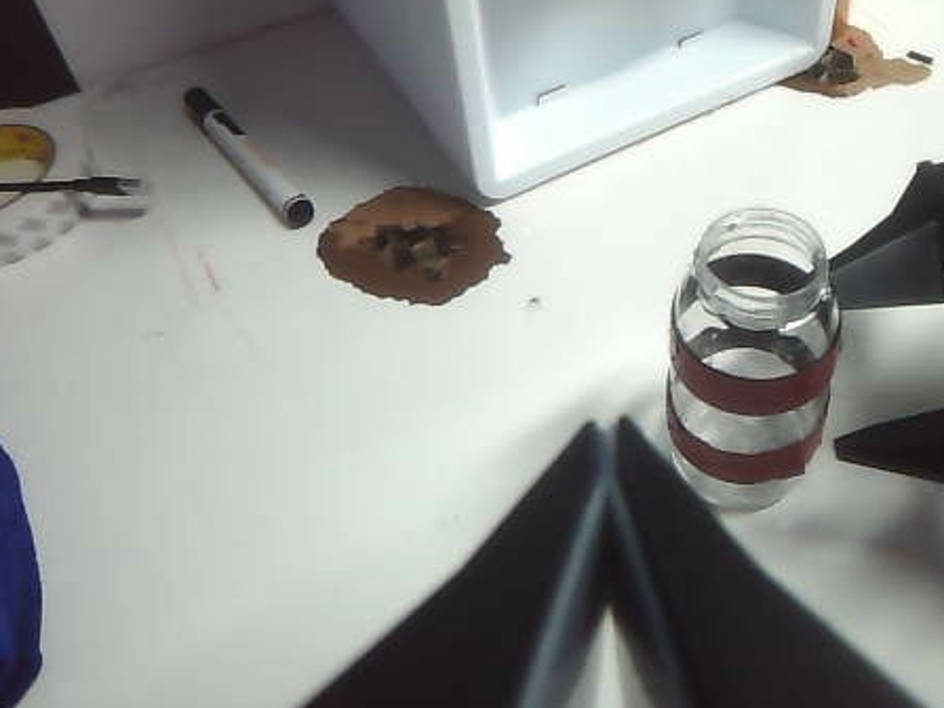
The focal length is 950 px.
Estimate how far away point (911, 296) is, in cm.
39.5
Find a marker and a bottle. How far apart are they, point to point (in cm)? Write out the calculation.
Marker: at (209, 114), depth ≈ 60.5 cm
Bottle: at (757, 310), depth ≈ 32.3 cm
Difference in the image plane ≈ 31.6 cm
Depth difference = 60.5 - 32.3 = 28.2 cm
Distance = sqrt(difference in the image plane^2 + depth difference^2) = sqrt(31.6^2 + 28.2^2) = 42.4 cm
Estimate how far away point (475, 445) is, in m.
0.435
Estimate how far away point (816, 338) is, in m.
0.335
